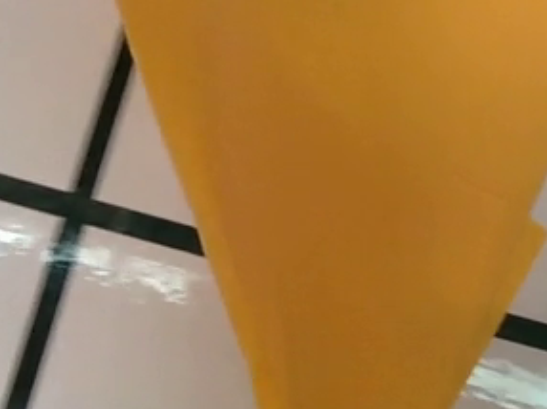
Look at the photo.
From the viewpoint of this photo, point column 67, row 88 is 4.6 inches away.
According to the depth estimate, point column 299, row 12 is 4.3 inches from the camera.
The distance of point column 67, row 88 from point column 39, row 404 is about 1.9 inches.
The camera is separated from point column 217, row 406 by 4.4 inches.
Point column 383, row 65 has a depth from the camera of 4.3 inches.
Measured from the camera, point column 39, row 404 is 4.4 inches away.
